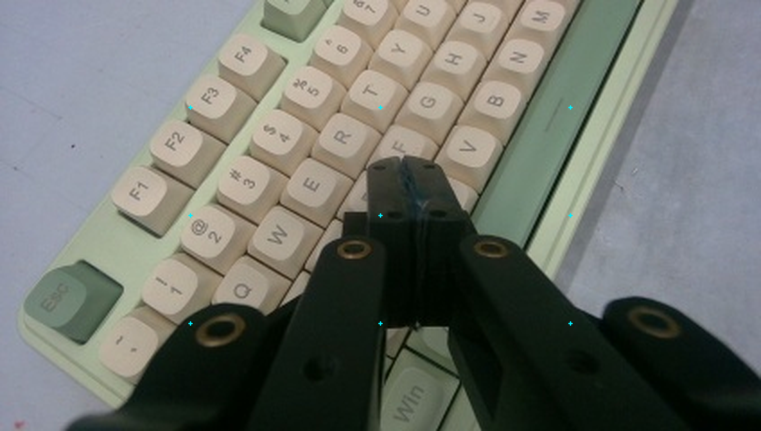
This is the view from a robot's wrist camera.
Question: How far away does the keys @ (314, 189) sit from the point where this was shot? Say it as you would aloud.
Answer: Twelve centimetres.

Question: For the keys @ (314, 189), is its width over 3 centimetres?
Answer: No.

